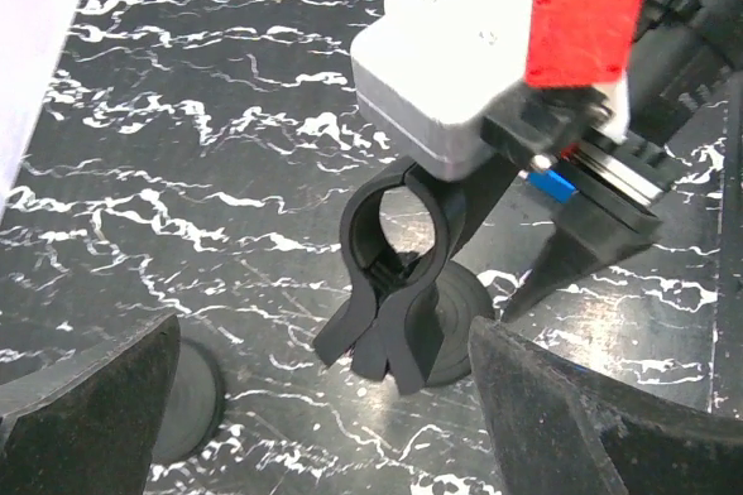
Measured at the fingertips, my distance to the round-based stand at [196, 399] is 325 mm.
The clip stand at [404, 320] sits 200 mm from the camera.
Relative to my fingers, the clip stand at [404, 320] is on my right.
